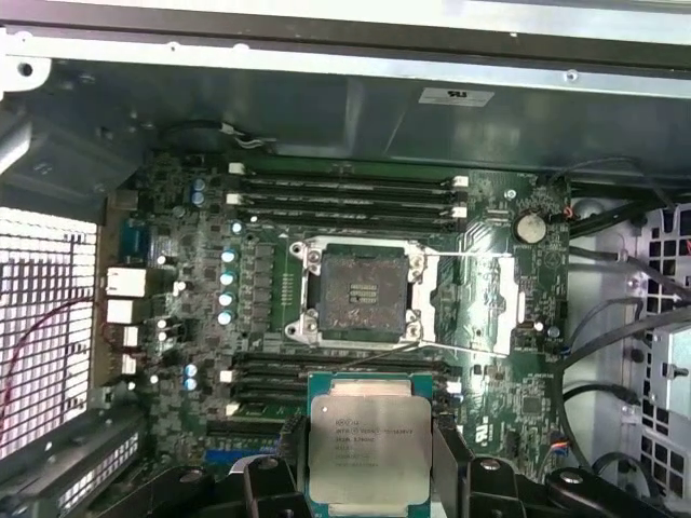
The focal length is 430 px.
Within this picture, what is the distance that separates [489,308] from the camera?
298 mm

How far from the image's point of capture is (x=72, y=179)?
0.670ft

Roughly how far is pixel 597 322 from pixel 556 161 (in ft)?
0.413

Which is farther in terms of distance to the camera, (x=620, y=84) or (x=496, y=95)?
(x=496, y=95)

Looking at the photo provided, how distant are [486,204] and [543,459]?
182 millimetres

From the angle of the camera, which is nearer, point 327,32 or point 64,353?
point 327,32

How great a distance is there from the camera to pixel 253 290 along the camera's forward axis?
0.292 meters

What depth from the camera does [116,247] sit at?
0.900 feet

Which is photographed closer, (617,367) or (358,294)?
(358,294)

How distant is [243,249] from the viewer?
0.961ft

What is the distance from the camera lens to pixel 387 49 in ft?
0.479

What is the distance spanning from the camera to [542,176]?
0.981 ft

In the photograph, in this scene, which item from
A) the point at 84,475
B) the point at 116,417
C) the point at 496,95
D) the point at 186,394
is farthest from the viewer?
the point at 186,394

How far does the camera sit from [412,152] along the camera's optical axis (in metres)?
0.276

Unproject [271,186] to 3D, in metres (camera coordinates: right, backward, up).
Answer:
(-0.049, -0.292, 0.054)

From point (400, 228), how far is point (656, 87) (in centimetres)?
16.6

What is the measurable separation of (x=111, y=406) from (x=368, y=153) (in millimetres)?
231

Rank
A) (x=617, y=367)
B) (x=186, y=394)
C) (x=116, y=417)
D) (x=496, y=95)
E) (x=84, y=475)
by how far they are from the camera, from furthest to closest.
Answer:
(x=617, y=367)
(x=186, y=394)
(x=116, y=417)
(x=84, y=475)
(x=496, y=95)

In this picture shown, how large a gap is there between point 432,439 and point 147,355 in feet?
0.703

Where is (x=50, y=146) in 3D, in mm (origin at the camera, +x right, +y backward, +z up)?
(-119, -171, 48)

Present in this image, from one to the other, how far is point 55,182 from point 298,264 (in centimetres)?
14.6

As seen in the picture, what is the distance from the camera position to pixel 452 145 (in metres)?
0.256

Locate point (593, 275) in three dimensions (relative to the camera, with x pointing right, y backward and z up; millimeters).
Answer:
(185, -315, -8)
